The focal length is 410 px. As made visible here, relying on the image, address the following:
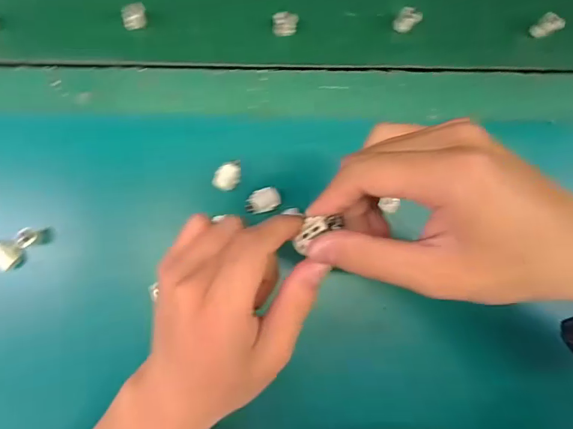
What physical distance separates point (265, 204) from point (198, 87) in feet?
0.433

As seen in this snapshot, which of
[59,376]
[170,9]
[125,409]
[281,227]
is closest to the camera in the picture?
[281,227]

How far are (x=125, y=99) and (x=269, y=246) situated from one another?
0.826ft

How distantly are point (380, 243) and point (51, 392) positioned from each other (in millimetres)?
443

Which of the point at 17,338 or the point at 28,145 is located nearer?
the point at 28,145

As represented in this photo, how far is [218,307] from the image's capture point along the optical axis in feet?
0.662

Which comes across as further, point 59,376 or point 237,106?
point 59,376

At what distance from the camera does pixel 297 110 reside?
38.4cm

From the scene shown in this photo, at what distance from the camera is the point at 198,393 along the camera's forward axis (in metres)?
0.223

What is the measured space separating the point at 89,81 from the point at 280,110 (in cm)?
18.5

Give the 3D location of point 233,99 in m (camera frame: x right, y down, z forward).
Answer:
(-0.052, -0.111, 0.386)

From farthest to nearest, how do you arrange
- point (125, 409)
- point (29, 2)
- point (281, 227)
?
point (29, 2) > point (125, 409) > point (281, 227)

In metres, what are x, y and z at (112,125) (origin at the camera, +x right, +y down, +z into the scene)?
(-0.177, -0.090, 0.388)

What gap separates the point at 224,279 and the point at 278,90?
0.762 feet

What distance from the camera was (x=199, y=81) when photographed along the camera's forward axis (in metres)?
0.380

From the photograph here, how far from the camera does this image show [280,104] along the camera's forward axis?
0.385 m

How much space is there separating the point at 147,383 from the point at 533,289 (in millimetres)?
210

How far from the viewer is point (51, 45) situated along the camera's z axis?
365mm

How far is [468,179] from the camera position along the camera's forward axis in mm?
182

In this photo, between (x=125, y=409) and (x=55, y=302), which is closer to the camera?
(x=125, y=409)

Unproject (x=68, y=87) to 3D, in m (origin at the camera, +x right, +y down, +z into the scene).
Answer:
(-0.210, -0.122, 0.360)

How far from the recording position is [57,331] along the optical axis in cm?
46.4

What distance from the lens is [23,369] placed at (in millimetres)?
426
